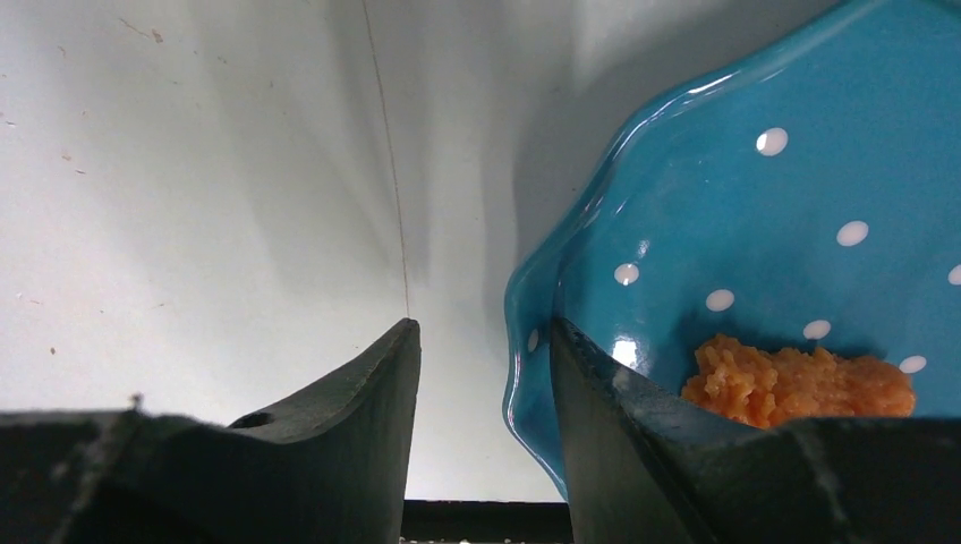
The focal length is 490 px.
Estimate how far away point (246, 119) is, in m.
0.13
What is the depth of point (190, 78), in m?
0.12
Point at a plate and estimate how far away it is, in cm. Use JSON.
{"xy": [726, 215], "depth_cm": 12.6}
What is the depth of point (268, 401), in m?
0.19
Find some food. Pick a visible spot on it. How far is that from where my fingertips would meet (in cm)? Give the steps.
Where the fingertips would meet: at (482, 330), depth ≈ 14.9 cm
Food: at (793, 380), depth ≈ 13.1 cm
Ahead = object depth - fingertip depth = 13.1 - 14.9 = -1.8 cm
Right of the fingertips ≈ 8.5 cm
Down from the fingertips ≈ 1.2 cm
Total distance = sqrt(ahead^2 + right^2 + down^2) = sqrt((-1.8)^2 + 8.5^2 + 1.2^2) = 8.8 cm
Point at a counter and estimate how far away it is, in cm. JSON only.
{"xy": [204, 170], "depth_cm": 13.7}
